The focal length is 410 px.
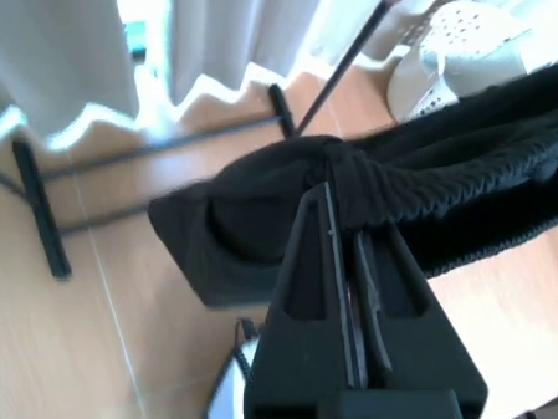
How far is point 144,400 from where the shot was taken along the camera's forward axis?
42.56 inches

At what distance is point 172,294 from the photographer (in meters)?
1.166

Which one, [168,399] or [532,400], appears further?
[532,400]

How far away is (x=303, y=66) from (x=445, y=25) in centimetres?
49.3

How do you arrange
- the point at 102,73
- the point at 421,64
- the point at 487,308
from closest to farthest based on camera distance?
1. the point at 102,73
2. the point at 421,64
3. the point at 487,308

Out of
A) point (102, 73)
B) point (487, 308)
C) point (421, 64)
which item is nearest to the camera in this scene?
point (102, 73)

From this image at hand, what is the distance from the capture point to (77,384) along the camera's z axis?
106.1 cm

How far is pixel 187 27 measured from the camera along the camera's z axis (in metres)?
0.940

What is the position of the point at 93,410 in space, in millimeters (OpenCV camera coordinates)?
(-465, 510, 1053)

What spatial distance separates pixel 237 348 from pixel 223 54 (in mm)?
763

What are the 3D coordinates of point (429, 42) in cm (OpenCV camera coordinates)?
(43.6, -48.2, 115.0)

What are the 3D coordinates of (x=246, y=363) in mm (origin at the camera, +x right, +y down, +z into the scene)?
(-69, 342, 905)

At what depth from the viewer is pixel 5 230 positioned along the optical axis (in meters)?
1.121

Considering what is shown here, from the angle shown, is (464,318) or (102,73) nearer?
(102,73)

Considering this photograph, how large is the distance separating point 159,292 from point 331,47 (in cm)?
92.1

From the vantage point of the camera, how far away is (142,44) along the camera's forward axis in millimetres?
1252

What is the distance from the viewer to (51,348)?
3.516 ft

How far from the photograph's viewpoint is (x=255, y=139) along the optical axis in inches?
52.21

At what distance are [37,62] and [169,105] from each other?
386 millimetres

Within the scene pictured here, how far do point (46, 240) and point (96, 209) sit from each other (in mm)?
145

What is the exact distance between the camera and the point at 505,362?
1.337m

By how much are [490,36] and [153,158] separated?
1.172 m

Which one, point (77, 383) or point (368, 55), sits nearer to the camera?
point (77, 383)
